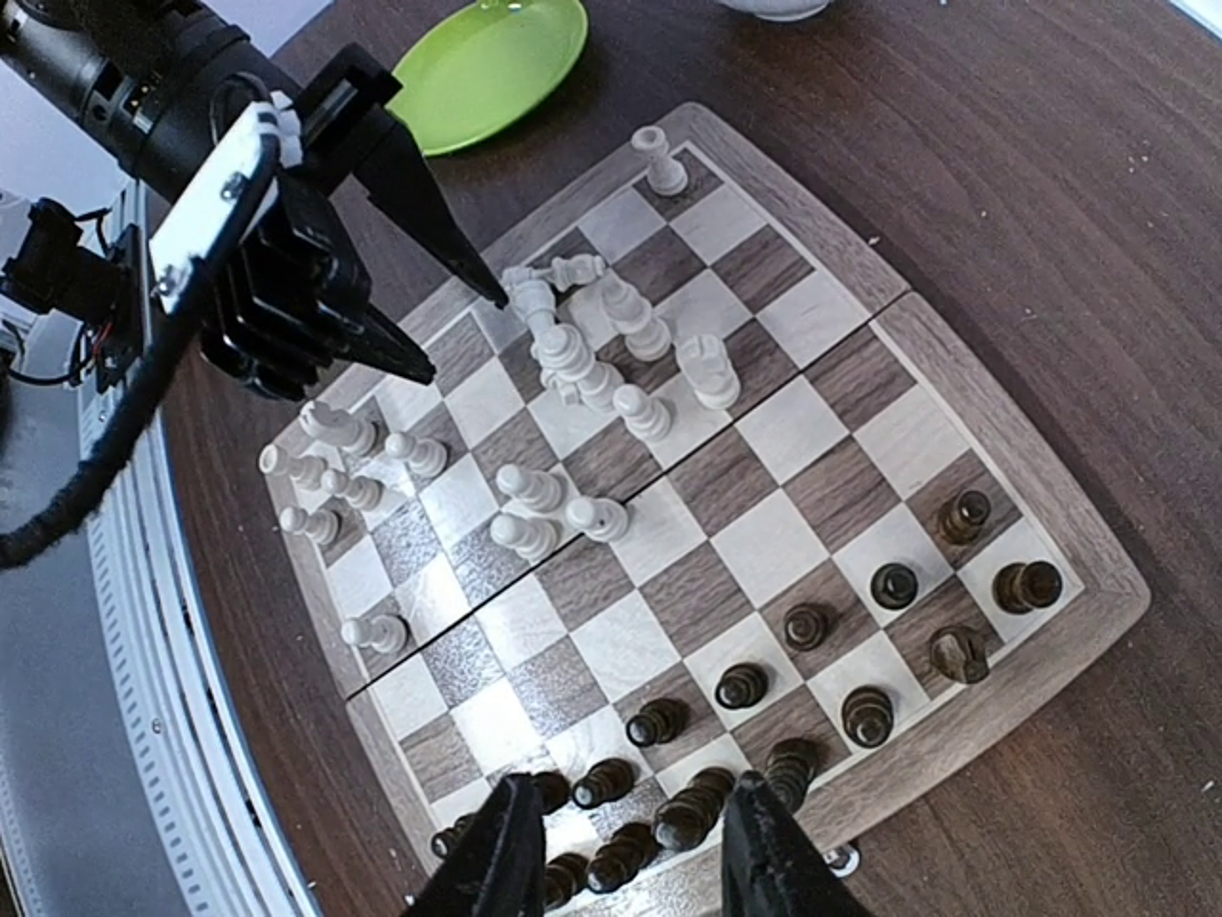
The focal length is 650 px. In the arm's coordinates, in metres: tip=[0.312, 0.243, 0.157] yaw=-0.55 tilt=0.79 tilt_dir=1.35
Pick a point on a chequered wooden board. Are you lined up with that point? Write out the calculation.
Chequered wooden board: at (770, 507)
Spot straight below the gripper: (742, 724)
Error right in the image ≈ 0.013 m
Error up in the image ≈ 0.073 m
Image right, in the arm's axes = (cos(yaw), sin(yaw)) = (cos(-0.55), sin(-0.55)) = (0.853, -0.523)
Image up, in the arm's axes = (-sin(yaw), cos(yaw)) = (0.523, 0.853)
Move = error right × image right + error up × image up = 0.013 × (0.853, -0.523) + 0.073 × (0.523, 0.853) = (0.049, 0.055) m
Goal = tip + move = (0.312, 0.243) + (0.049, 0.055) = (0.361, 0.298) m
Length of the move = √(0.049² + 0.055²) = 0.074 m
Lined up (within 0.02 m)? 0.074 ≥ 0.02, so no
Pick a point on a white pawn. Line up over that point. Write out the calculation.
White pawn: at (319, 526)
Spot straight below the gripper: (742, 724)
Error right in the image ≈ -0.182 m
Error up in the image ≈ 0.079 m
Image right, in the arm's axes = (cos(yaw), sin(yaw)) = (cos(-0.55), sin(-0.55)) = (0.853, -0.523)
Image up, in the arm's axes = (-sin(yaw), cos(yaw)) = (0.523, 0.853)
Move = error right × image right + error up × image up = -0.182 × (0.853, -0.523) + 0.079 × (0.523, 0.853) = (-0.114, 0.163) m
Goal = tip + move = (0.312, 0.243) + (-0.114, 0.163) = (0.198, 0.406) m
Length of the move = √((-0.114)² + 0.163²) = 0.199 m
Already lined up (within 0.02 m)? 0.199 ≥ 0.02, so no
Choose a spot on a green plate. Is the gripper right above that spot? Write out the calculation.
Green plate: at (499, 56)
Spot straight below the gripper: (742, 724)
Error right in the image ≈ -0.123 m
Error up in the image ≈ 0.380 m
Image right, in the arm's axes = (cos(yaw), sin(yaw)) = (cos(-0.55), sin(-0.55)) = (0.853, -0.523)
Image up, in the arm's axes = (-sin(yaw), cos(yaw)) = (0.523, 0.853)
Move = error right × image right + error up × image up = -0.123 × (0.853, -0.523) + 0.380 × (0.523, 0.853) = (0.094, 0.388) m
Goal = tip + move = (0.312, 0.243) + (0.094, 0.388) = (0.406, 0.631) m
Length of the move = √(0.094² + 0.388²) = 0.399 m
Lined up (within 0.02 m)? 0.399 ≥ 0.02, so no
